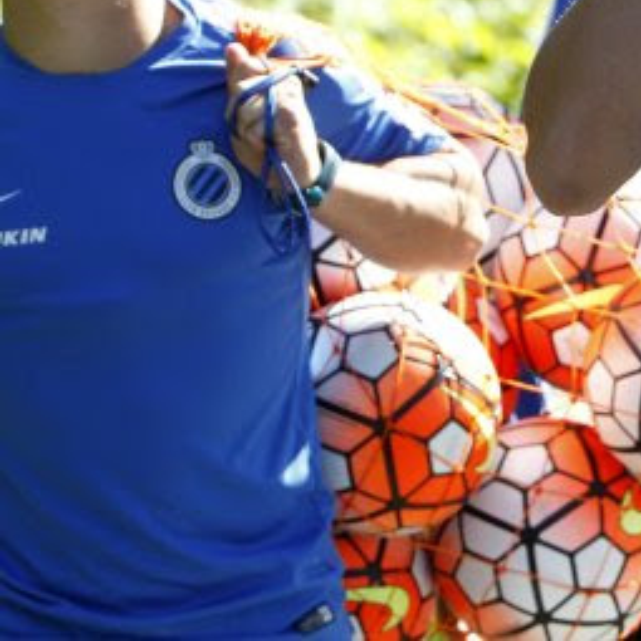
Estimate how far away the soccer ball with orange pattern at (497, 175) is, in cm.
1117.2
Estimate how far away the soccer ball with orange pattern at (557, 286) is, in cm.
1110.2
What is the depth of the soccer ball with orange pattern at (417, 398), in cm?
1028.9
